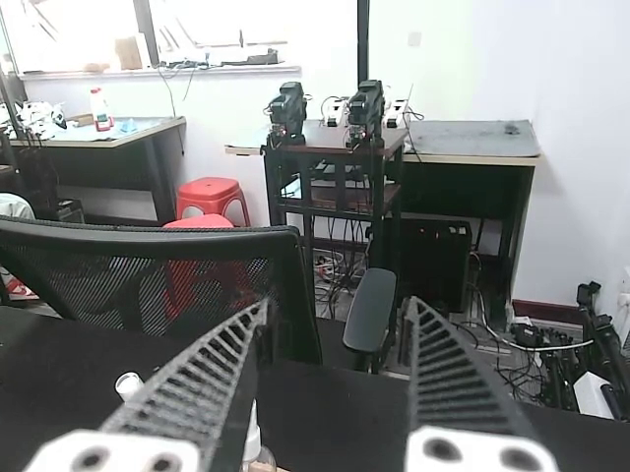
Q1. At what distance from the camera does the spot at pixel (379, 20) appear?
A: 85 cm
B: 44 cm
C: 162 cm
A1. C

Q2. Depth of the office chair at pixel (149, 265) from the viewer?
A: 103 cm
B: 26 cm
C: 51 cm
A2. C

Q3. Give me the range from the camera to the spot at pixel (351, 138).
A: 214 cm
B: 404 cm
C: 113 cm
D: 763 cm
A3. C

